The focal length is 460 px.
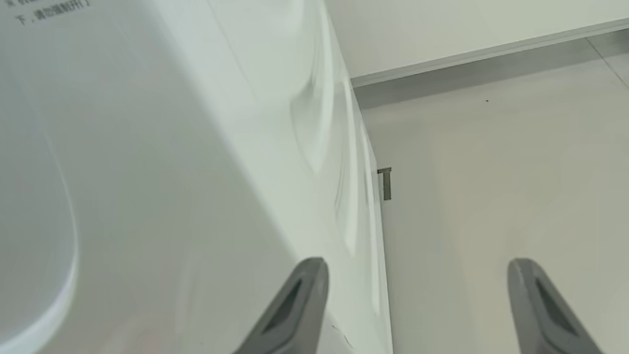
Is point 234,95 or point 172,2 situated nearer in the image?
point 172,2

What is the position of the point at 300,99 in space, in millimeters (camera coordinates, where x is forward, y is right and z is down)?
(344, -9, -55)

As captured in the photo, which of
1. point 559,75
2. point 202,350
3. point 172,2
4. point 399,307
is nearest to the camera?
point 172,2

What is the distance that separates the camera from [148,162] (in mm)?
216

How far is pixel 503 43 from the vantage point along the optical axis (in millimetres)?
795

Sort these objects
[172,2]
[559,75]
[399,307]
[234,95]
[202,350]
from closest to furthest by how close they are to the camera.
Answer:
1. [172,2]
2. [234,95]
3. [202,350]
4. [399,307]
5. [559,75]

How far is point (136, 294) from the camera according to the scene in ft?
0.899

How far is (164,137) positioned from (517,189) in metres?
0.527

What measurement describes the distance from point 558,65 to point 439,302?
0.562 m

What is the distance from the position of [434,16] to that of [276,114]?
59.1 cm

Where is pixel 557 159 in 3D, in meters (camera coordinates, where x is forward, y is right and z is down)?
(0.629, 0.351, -0.028)

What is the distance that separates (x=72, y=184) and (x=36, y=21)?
0.240ft

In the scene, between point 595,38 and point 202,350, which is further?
point 595,38

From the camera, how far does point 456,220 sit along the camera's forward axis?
1.980 feet

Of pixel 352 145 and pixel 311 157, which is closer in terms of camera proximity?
pixel 311 157

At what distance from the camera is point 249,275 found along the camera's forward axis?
0.263 meters

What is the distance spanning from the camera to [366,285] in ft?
1.373

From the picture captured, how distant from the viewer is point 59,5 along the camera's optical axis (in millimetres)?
176

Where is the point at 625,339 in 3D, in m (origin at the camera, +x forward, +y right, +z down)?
(0.395, 0.305, 0.159)

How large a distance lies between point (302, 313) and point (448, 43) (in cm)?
80.0

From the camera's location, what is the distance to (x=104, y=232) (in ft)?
0.796

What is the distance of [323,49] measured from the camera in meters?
0.498

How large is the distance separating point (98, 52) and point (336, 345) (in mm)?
222
